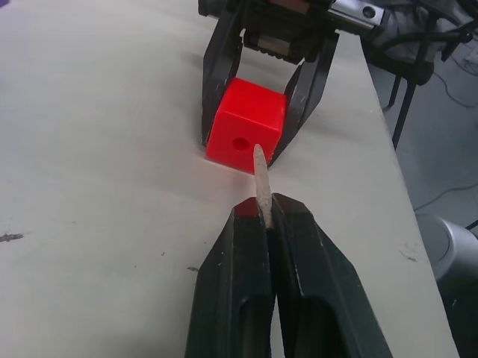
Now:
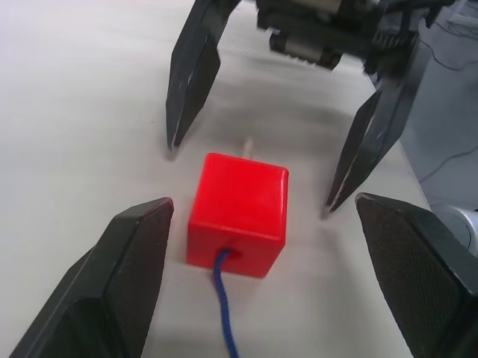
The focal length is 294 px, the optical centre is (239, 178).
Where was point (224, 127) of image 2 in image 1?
hidden
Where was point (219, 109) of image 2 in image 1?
hidden
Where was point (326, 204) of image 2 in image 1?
moved
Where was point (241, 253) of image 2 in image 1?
moved
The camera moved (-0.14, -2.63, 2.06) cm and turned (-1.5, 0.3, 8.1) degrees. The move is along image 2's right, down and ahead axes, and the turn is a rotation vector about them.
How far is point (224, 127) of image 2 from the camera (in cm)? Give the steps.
In image 1: hidden, so can't triangulate
Estimated depth: about 15.2 cm
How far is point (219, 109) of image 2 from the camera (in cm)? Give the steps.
In image 1: hidden, so can't triangulate
Estimated depth: about 16.0 cm
